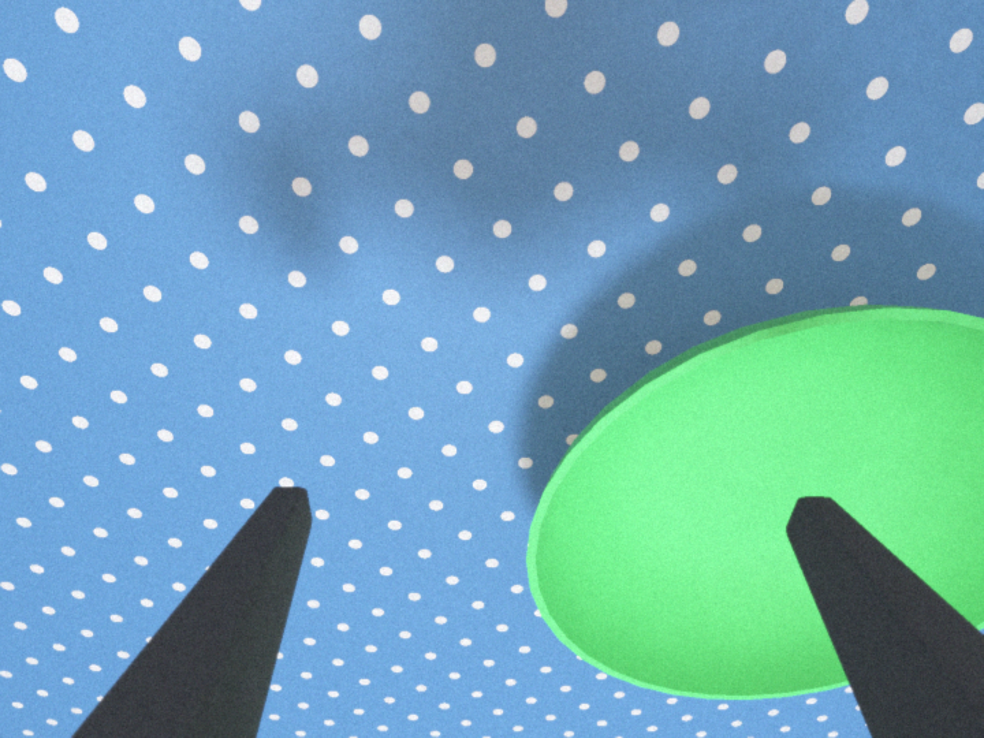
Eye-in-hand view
Is the bowl located at (725, 480) positioned less than 30 centimeters from the arm's fingertips? Return a boolean.
Answer:
True
What's the remaining forward stroke to the spot at pixel (964, 561)? [centimeters] Number only.
Answer:
5.0
What is the depth gap between the gripper fingertips and the spot at pixel (520, 428), along the approach direction only? [centimeters] Number only.
Answer:
7.5
